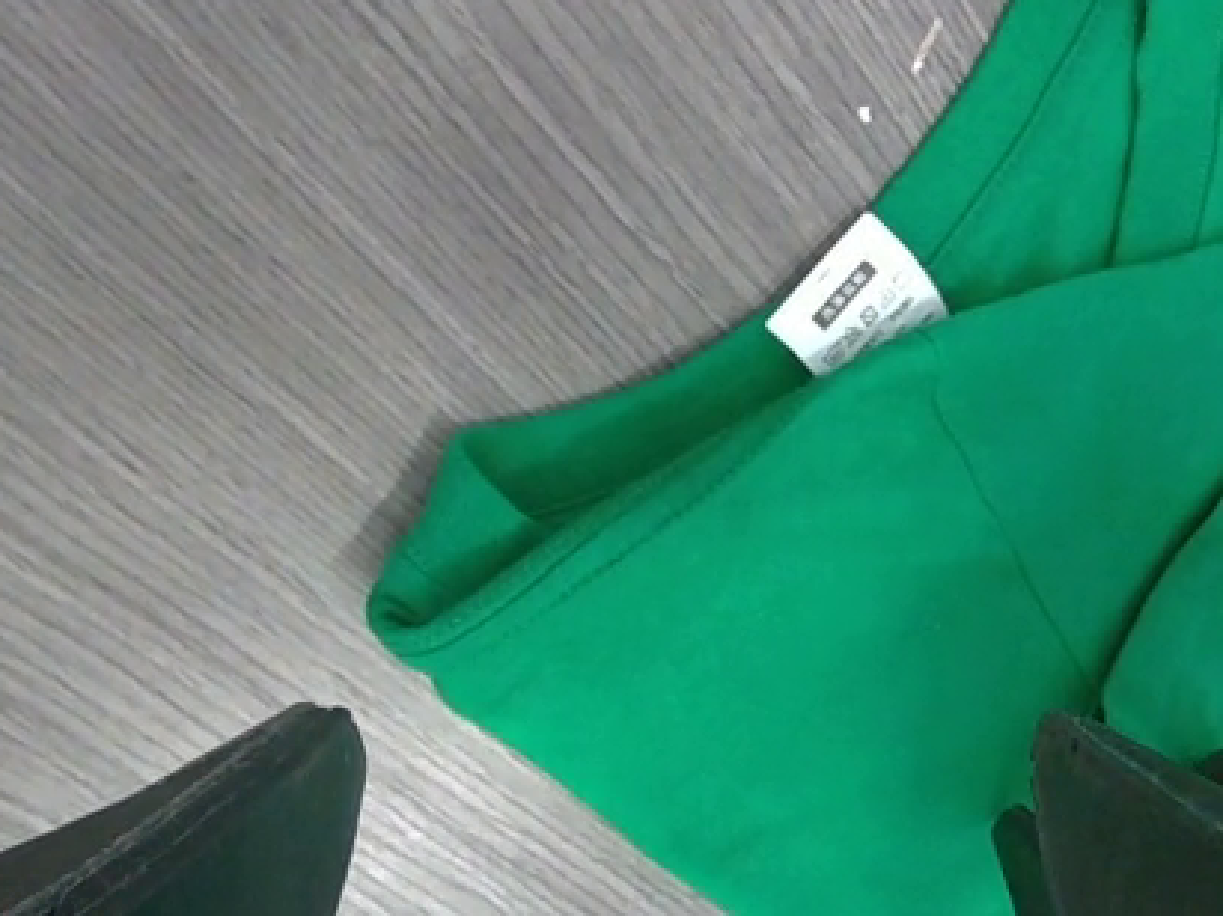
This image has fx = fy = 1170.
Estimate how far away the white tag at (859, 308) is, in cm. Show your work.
Real size ≈ 3.0 cm
Edge pixels: (804, 364), (912, 257)
Size in the image = √((912 - 804)² + (364 - 257)²) = 152 px
Distance = focal length · real size / size in the image = 1170 · 3.0 / 152 = 23.1 cm
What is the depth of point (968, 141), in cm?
22.9
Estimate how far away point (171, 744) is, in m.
0.206
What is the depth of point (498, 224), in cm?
20.0
